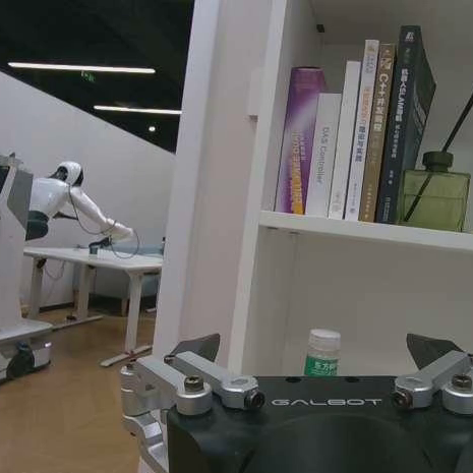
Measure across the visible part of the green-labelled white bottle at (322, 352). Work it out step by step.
Real span ≈ 3.9 cm
Endpoints: (308, 351), (339, 355)
Span in the image = √((339 − 308)² + (355 − 351)²) = 31 px
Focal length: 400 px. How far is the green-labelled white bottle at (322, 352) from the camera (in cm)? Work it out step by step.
Depth = focal length × real span / span in the image = 400 × 3.9 / 31 = 50.3 cm
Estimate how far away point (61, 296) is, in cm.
409.3
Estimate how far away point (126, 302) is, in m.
4.28
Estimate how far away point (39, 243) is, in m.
3.75
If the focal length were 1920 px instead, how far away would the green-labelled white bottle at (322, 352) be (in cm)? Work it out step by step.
Depth = focal length × real span / span in the image = 1920 × 3.9 / 31 = 241.5 cm
